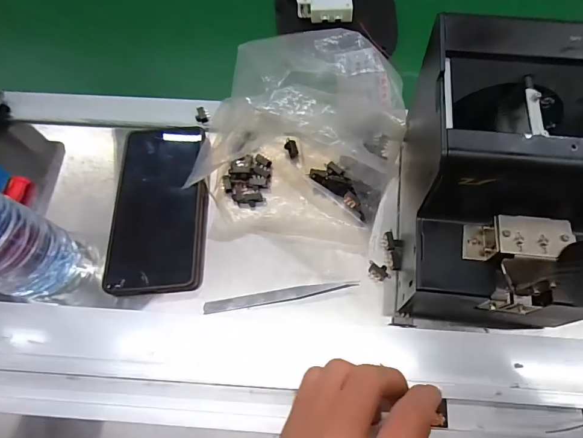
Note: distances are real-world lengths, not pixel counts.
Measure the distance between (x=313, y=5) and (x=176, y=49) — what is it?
12.10 inches

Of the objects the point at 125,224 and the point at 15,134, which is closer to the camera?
the point at 125,224

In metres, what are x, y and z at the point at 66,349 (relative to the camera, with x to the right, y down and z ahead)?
(-0.323, 0.189, 0.574)

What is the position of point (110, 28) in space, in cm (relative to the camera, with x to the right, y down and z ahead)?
(-26.5, -28.1, 58.0)

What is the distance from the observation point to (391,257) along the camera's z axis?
1.052 ft

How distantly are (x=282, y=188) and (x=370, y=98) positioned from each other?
0.123 m

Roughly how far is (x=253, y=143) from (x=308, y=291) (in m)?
0.160

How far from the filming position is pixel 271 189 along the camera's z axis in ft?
1.209

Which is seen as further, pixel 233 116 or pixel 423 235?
pixel 233 116

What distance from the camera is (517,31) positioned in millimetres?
229

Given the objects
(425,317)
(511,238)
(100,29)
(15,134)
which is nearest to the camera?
(511,238)

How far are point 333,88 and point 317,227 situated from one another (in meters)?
0.133

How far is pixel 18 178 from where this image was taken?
39.0 centimetres

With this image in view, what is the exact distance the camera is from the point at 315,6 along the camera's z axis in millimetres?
432

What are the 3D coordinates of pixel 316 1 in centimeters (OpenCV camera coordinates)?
(3.0, -25.3, 43.2)

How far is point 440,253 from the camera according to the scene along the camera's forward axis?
0.240 m

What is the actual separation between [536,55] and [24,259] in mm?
402

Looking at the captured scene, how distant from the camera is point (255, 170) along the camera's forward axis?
36.6cm

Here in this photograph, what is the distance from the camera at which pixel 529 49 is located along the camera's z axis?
0.715ft

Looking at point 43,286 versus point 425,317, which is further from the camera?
point 43,286

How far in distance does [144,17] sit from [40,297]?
1.546 ft

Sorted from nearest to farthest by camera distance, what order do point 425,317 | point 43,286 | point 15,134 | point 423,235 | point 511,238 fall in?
point 511,238, point 423,235, point 425,317, point 43,286, point 15,134

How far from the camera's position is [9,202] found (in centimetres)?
28.7
